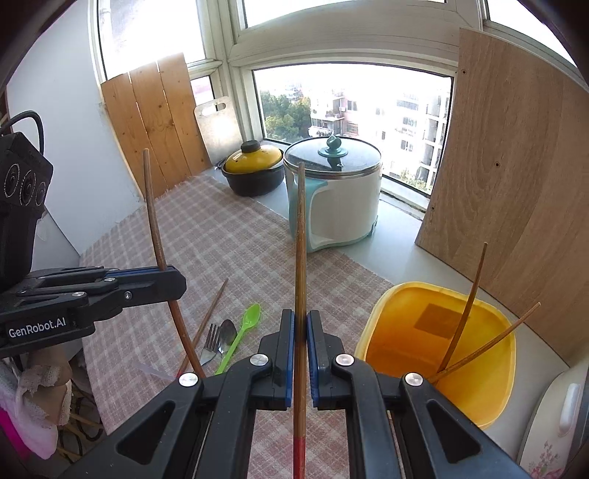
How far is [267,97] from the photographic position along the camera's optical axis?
633mm

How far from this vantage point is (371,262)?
1.234 feet

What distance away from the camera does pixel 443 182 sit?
29.8 cm

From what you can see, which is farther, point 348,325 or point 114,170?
point 114,170

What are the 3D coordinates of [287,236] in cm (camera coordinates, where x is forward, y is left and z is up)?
(43.6, 1.7, 3.8)

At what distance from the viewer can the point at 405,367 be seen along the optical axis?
0.808ft

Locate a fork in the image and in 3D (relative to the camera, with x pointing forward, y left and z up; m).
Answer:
(210, 345), at (0.299, 0.127, -0.131)

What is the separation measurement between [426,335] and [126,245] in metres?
0.674

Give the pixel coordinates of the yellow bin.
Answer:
[493,387]

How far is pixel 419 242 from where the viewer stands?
0.385 m

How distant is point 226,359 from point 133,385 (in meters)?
0.185

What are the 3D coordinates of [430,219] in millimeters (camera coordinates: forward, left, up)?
(349, -237, 65)

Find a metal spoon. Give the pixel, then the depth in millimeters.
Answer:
[226,334], 302 millimeters

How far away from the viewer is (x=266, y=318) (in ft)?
1.067

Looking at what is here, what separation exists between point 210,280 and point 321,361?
343mm

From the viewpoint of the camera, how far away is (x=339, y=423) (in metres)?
0.215

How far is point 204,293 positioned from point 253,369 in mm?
325

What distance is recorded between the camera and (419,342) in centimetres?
22.9

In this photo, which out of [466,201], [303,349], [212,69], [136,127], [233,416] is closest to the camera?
[233,416]

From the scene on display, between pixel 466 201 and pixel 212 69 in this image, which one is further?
pixel 212 69
